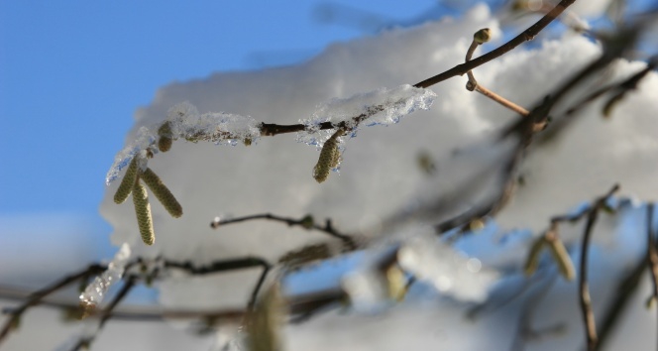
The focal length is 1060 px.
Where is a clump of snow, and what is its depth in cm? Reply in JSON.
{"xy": [188, 132], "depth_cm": 33.0}
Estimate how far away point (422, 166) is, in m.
0.470
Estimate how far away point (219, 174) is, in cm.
44.0
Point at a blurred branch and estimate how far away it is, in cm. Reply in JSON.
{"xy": [291, 221], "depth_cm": 43.4}
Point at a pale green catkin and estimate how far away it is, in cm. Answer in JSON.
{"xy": [143, 213], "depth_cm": 33.8}
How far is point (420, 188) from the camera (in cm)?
49.3
